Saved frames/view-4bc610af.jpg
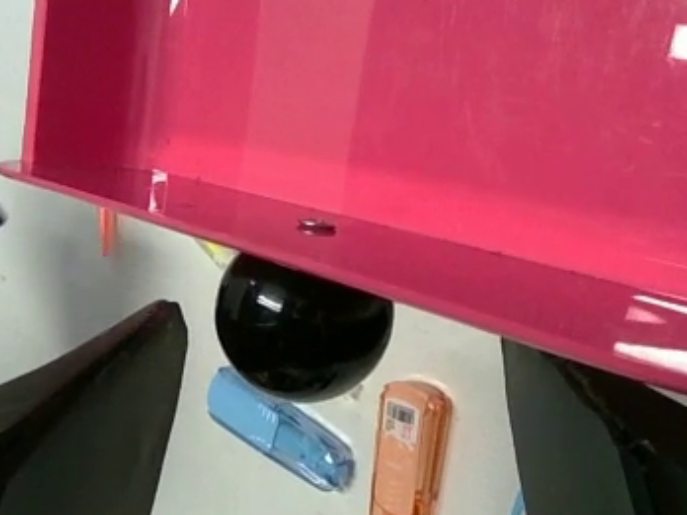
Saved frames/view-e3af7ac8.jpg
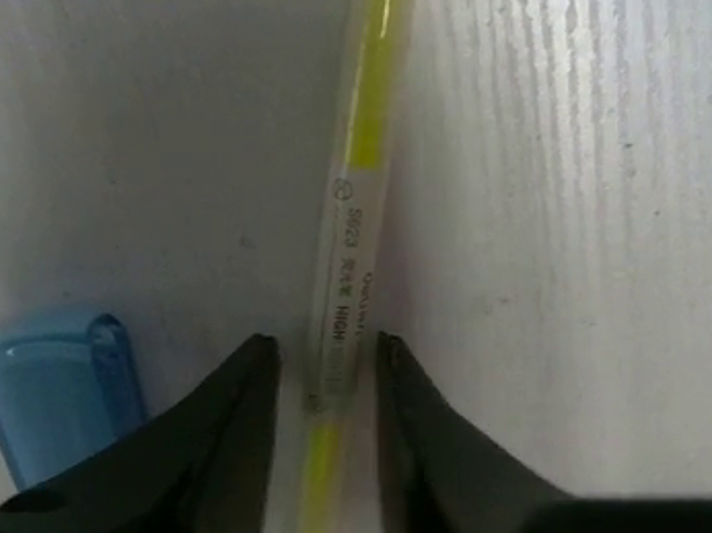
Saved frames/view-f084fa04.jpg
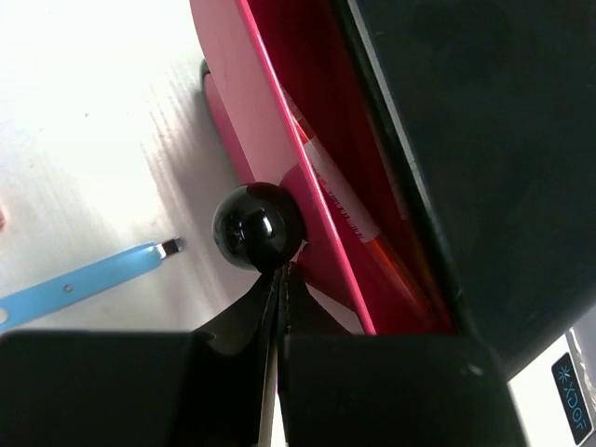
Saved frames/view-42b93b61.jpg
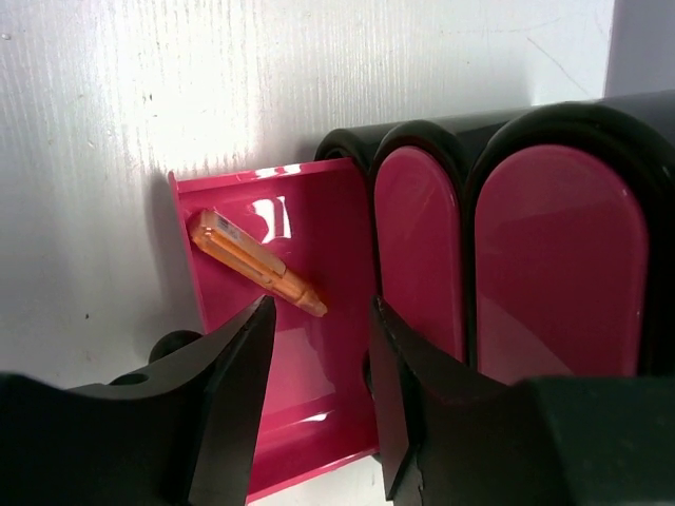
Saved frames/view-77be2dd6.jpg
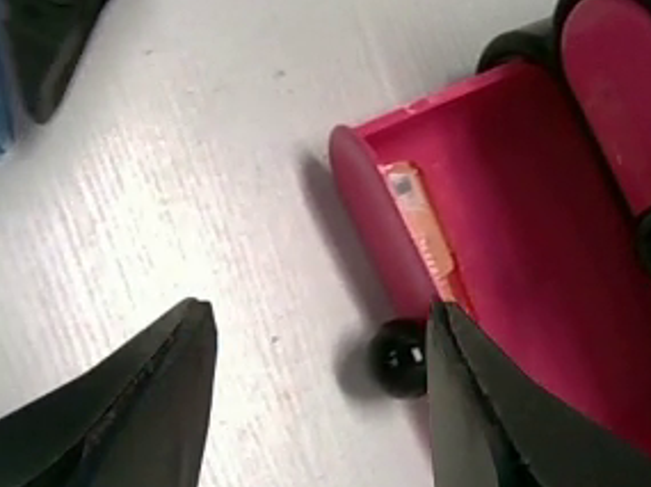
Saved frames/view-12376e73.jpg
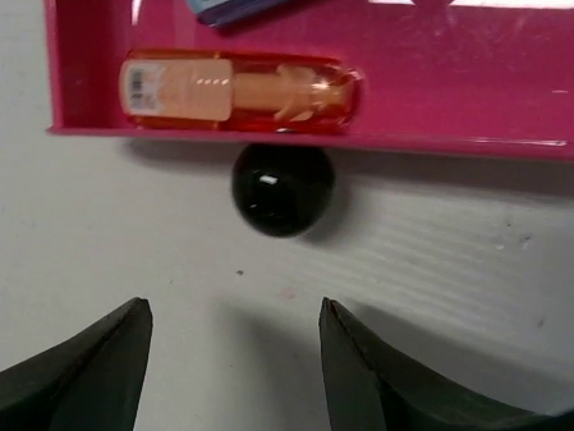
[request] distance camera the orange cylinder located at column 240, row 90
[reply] 156 millimetres
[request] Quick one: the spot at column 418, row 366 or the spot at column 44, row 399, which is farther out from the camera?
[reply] The spot at column 418, row 366
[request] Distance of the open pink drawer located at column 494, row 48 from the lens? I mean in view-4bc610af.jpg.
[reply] 129 millimetres
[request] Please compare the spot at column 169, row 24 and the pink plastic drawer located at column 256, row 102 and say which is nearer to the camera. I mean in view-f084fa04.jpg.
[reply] The pink plastic drawer located at column 256, row 102
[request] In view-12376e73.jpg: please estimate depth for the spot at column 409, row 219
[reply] 155 millimetres
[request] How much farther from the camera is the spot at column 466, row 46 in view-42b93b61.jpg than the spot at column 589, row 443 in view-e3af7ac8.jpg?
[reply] 114 millimetres
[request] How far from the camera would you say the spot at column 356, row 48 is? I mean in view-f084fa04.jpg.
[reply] 103 millimetres
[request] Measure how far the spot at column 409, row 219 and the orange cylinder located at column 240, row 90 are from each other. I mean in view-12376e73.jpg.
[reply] 65 millimetres
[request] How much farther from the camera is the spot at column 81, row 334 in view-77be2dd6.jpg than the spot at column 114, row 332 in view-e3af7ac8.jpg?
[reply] 177 millimetres
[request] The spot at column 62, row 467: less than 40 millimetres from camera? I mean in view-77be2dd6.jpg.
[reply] No
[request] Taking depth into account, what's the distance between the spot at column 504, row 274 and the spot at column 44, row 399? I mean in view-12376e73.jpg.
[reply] 121 millimetres
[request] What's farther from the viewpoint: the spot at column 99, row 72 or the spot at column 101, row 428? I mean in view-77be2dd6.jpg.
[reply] The spot at column 99, row 72
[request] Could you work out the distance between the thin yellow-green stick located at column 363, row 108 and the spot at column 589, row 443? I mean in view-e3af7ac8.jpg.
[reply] 78 millimetres
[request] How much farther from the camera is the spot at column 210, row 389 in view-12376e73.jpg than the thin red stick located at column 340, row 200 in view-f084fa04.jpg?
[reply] 56 millimetres
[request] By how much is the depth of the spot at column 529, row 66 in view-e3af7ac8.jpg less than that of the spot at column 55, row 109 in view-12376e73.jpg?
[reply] 40 millimetres
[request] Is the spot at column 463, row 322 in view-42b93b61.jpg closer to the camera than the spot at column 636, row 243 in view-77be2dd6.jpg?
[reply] Yes
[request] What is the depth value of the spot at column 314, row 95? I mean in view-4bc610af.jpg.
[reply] 157 millimetres
